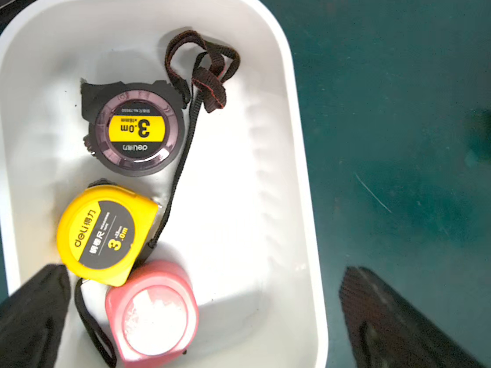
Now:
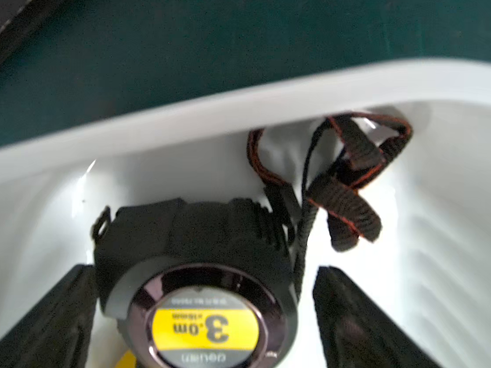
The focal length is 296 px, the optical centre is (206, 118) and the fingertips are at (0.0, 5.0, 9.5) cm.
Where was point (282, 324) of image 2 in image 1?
[177, 121]
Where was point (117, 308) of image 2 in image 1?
[91, 119]
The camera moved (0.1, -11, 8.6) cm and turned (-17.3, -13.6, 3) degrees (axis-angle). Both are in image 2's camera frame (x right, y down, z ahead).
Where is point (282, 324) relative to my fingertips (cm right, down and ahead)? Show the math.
In image 1: (177, 121)
Lens distortion: small
Corrected for the turn = (177, 121) rotated by (17.3, 13.6, -3) degrees = (246, 28)
Disparity in y = 28 - 324 = -296 px
Pixels from centre = 28 - 118 = -90 px
Depth = (focal length * move down - pixels from centre * move ahead) / disparity = (296 * (-11) - (-90) * 8.6) / (-296) = (-3256 - (-774)) / (-296) = -2482 / (-296) = 8.4 cm
Right of the camera: about 2.2 cm
Down from the camera: about 5.5 cm
Offset = (right, down, depth) - fingertips = (2.2, 5.5, 8.4) - (0.0, 5.0, 9.5) = (2.2, 0.5, -1.1) cm
Is that point where the fingertips would close? maybe
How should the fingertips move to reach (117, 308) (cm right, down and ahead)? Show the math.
In image 1: (91, 119)
Lens distortion: small
Corrected for the turn = (91, 119) rotated by (17.3, 13.6, -3) degrees = (162, 34)
Disparity in y = 34 - 308 = -274 px
Pixels from centre = 34 - 118 = -84 px
Depth = (focal length * move down - pixels from centre * move ahead) / disparity = (296 * (-11) - (-84) * 8.6) / (-274) = (-3256 - (-722.4)) / (-274) = -2533.6 / (-274) = 9.2 cm
Right of the camera: about -2.8 cm
Down from the camera: about 5.6 cm
Offset = (right, down, depth) - fingertips = (-2.8, 5.6, 9.2) - (0.0, 5.0, 9.5) = (-2.8, 0.6, -0.3) cm
Is that point where the fingertips would close? maybe
